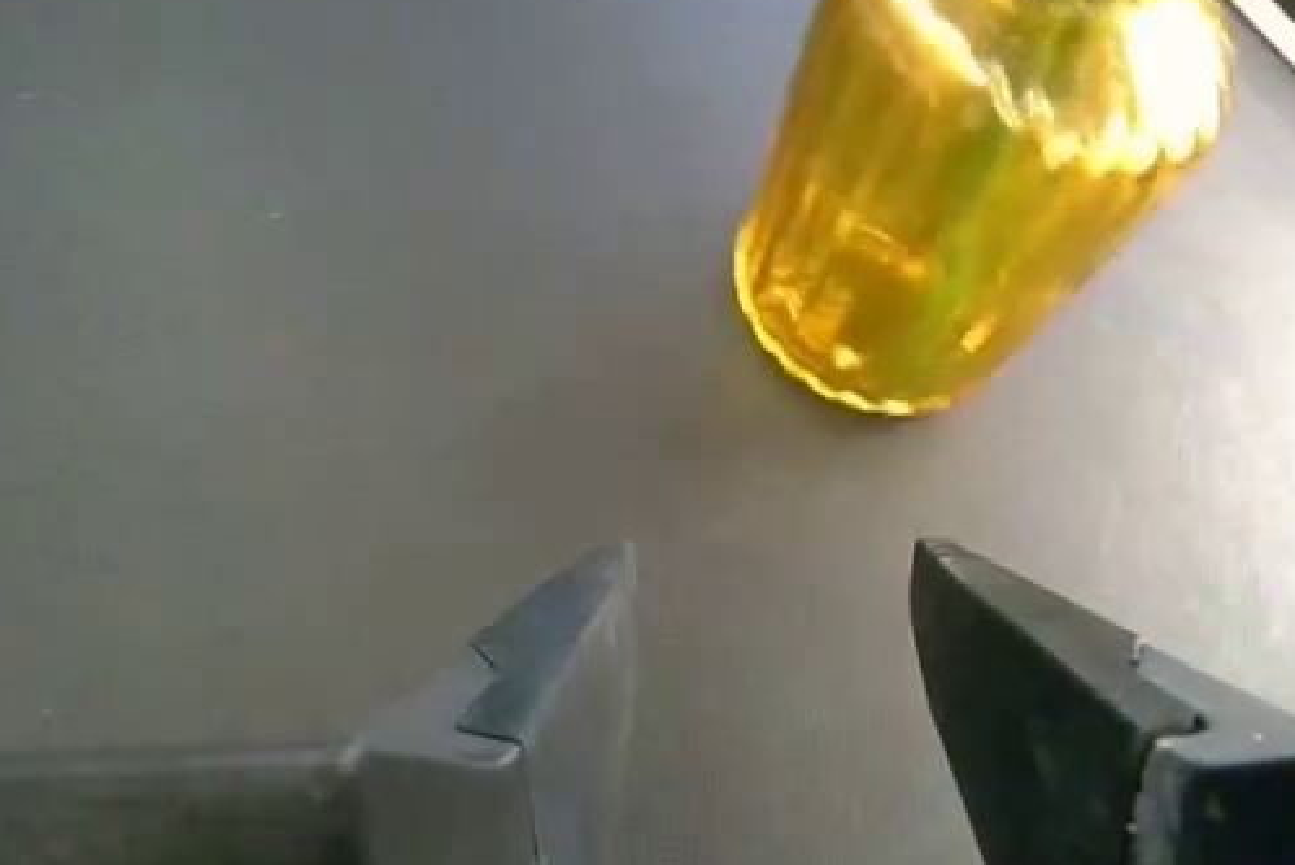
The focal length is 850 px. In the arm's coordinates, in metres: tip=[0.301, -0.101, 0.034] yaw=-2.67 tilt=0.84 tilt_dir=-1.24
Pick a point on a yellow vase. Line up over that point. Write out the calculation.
Yellow vase: pixel (974, 198)
Going straight down, the gripper lands at: (741, 648)
Error right in the image: about 0.022 m
Error up in the image: about 0.049 m
Image right, in the arm's axes = (cos(yaw), sin(yaw)) = (cos(-2.67), sin(-2.67)) = (-0.891, -0.454)
Image up, in the arm's axes = (-sin(yaw), cos(yaw)) = (0.454, -0.891)
Move = error right * image right + error up * image up = 0.022 * (-0.891, -0.454) + 0.049 * (0.454, -0.891) = (0.003, -0.054) m
Target = tip + move = (0.301, -0.101) + (0.003, -0.054) = (0.304, -0.155) m
Distance to move = sqrt(0.003^2 + (-0.054)^2) = 0.054 m
Lined up before the move (within 0.02 m)? 0.054 >= 0.02, so no
